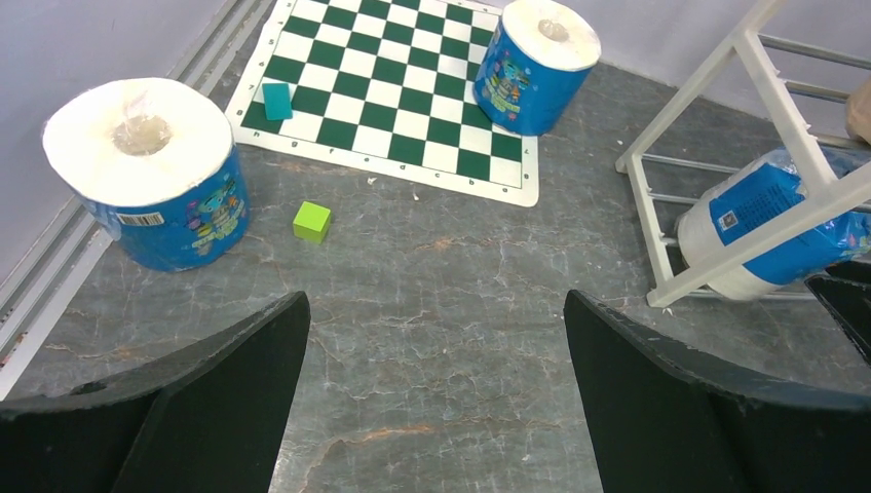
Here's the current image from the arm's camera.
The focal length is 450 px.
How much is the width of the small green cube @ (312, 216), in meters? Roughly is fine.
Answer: About 0.03m.
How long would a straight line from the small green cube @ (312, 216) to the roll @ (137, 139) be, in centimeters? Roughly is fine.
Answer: I'd say 14cm.
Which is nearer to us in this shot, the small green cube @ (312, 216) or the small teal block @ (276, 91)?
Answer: The nearer one is the small green cube.
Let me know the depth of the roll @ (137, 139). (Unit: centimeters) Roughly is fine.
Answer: That's 29cm.
